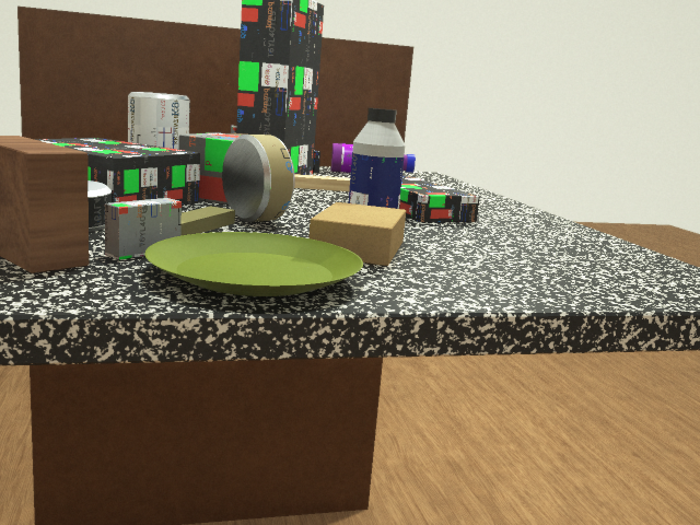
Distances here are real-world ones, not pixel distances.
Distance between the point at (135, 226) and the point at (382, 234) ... 18.9cm
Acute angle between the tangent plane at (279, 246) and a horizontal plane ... 29 degrees
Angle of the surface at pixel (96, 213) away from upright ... 0 degrees
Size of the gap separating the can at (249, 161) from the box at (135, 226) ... 11.6cm
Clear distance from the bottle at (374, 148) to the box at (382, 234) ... 8.0cm
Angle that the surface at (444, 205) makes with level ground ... 90 degrees
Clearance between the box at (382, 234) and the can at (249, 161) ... 4.4cm
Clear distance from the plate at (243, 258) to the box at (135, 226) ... 1.3cm
